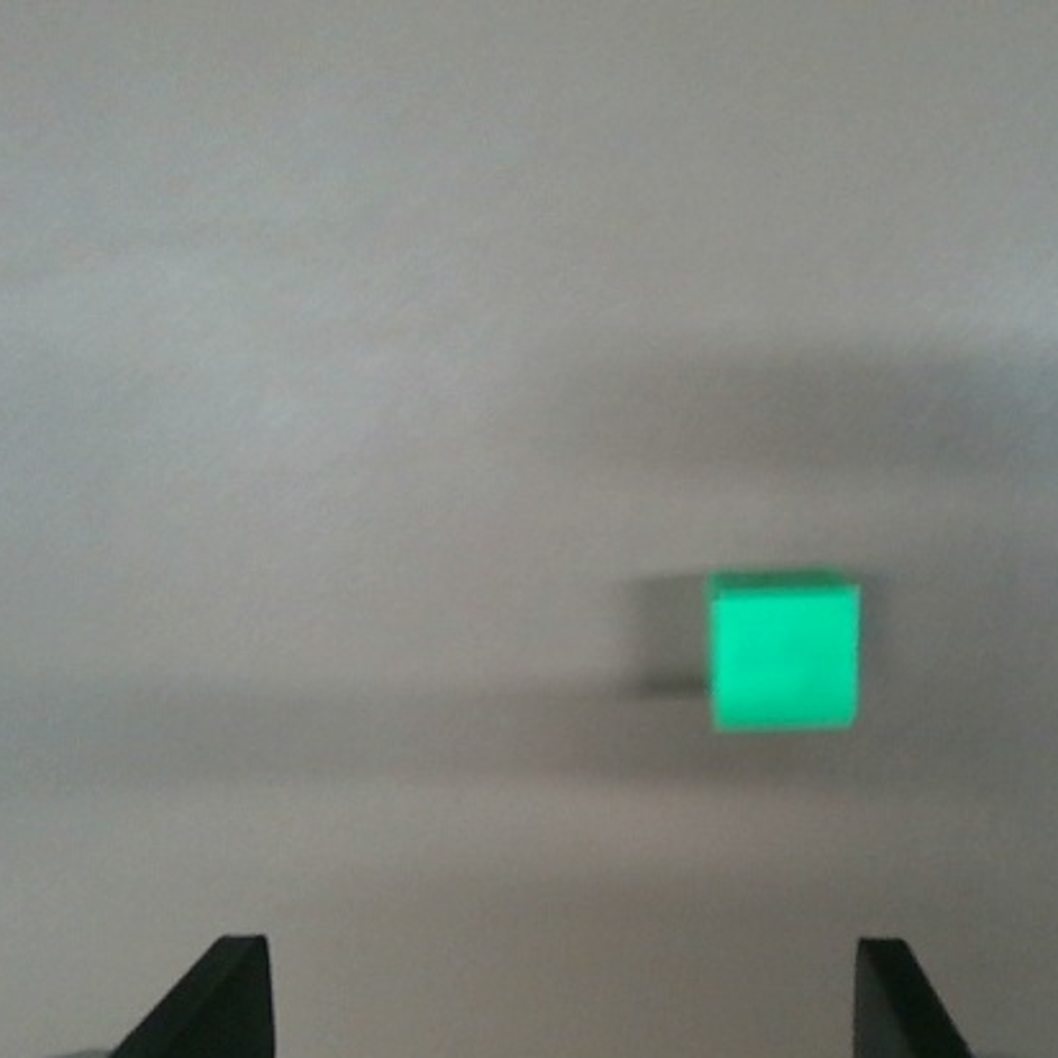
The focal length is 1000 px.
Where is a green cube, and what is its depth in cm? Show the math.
Position in the image: (782, 628)
Edges: (708, 651), (856, 651)
Span in the image = 856 − 708 = 148 px
True span ≈ 3.7 cm
Depth = focal length × true span ÷ span in the image = 1000 × 3.7 ÷ 148 = 25.0 cm
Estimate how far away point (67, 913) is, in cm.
30.6
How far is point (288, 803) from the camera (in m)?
0.298
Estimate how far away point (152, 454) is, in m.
0.275
